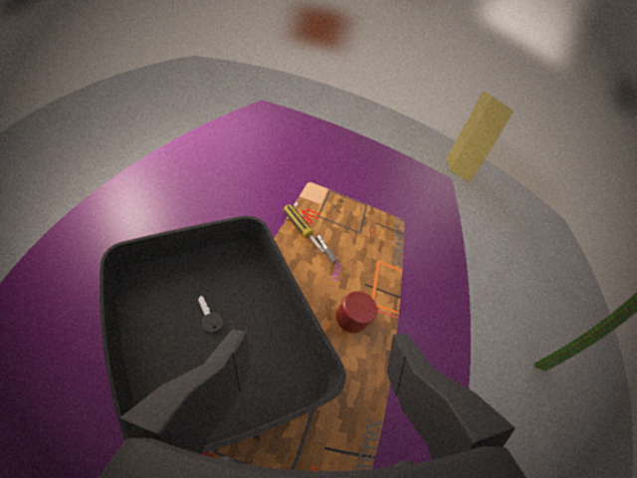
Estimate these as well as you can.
Which is the far one, the plug at (327,250) or the tray at (233,289)? Answer: plug
Which is the far one, the cylinder at (356,312) or the screwdriver at (301,225)? Answer: screwdriver
Which is the far one, the point at (266,437) or the key at (210,319)? Answer: key at (210,319)
Which is the far one, the point at (66,321) or the point at (312,213)? Answer: point at (312,213)
